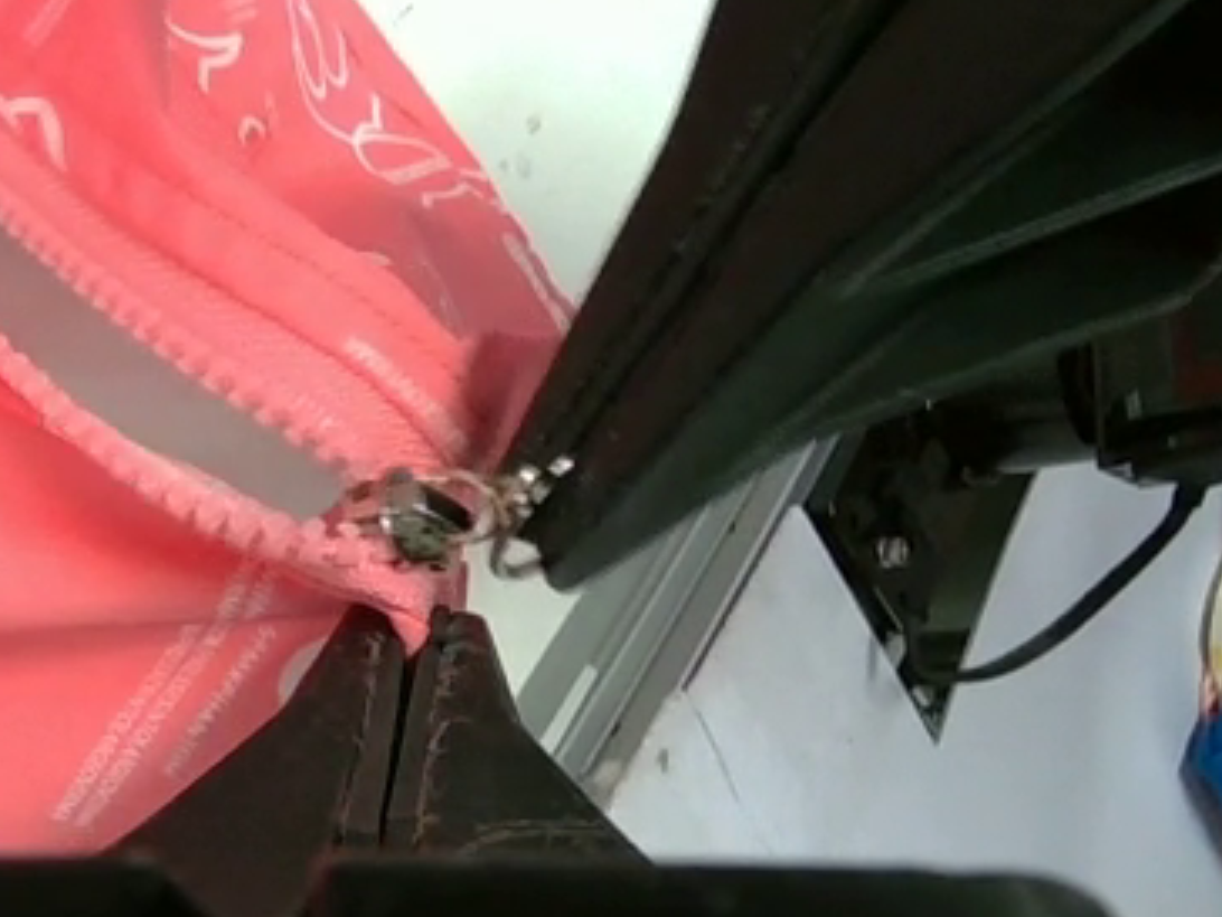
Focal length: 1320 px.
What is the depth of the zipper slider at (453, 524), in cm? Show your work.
Real size ≈ 1.0 cm
Opposite edges: (450, 471), (456, 568)
Size in pixels = sqrt((456 - 450)^2 + (568 - 471)^2) = 97 px
Distance = focal length * real size / size in pixels = 1320 * 1.0 / 97 = 13.6 cm
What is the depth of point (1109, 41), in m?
0.092
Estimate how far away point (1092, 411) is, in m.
0.456
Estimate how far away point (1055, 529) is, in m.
0.592
